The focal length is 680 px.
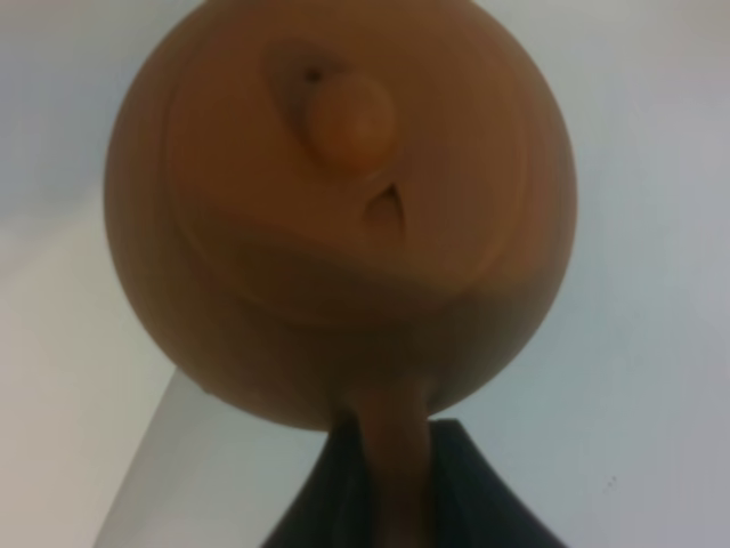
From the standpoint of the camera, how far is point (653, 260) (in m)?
0.272

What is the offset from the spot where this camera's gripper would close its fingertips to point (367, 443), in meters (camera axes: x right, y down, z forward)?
(-0.004, -0.006, -0.017)

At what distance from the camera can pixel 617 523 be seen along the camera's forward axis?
12.80 inches

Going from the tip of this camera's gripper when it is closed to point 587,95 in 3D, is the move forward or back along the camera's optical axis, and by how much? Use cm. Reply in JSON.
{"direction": "forward", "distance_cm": 13.1}

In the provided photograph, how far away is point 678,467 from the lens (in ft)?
1.020

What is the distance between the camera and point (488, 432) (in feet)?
1.029

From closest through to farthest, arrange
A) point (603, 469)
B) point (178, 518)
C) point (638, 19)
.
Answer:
1. point (638, 19)
2. point (603, 469)
3. point (178, 518)

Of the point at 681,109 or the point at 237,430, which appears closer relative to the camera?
the point at 681,109

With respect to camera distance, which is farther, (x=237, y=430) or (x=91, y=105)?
(x=237, y=430)

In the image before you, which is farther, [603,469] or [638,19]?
[603,469]

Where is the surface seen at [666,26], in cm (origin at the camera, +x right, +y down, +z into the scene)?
(10.5, -8.7, 23.9)

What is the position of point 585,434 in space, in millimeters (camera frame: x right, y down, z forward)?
(100, 69, 308)

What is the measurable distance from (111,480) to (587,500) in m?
0.251

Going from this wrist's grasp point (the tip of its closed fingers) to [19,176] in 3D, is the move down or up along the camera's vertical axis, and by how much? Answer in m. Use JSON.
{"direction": "up", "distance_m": 0.064}

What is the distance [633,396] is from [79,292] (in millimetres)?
239

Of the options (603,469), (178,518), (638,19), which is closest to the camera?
(638,19)

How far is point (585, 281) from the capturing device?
0.279 meters

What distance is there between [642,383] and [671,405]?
0.058 ft

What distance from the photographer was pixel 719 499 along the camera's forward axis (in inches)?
12.45

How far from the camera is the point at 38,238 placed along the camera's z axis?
252mm

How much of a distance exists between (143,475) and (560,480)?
23.5 centimetres

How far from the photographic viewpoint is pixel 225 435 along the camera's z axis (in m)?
0.386

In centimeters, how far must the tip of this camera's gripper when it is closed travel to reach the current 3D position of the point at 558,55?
18.0

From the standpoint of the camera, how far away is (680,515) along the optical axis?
0.321 metres

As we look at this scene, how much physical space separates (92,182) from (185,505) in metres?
0.226

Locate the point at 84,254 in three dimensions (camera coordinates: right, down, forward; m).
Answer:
(-0.112, -0.010, 0.280)

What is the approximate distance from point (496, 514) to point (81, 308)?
0.252m
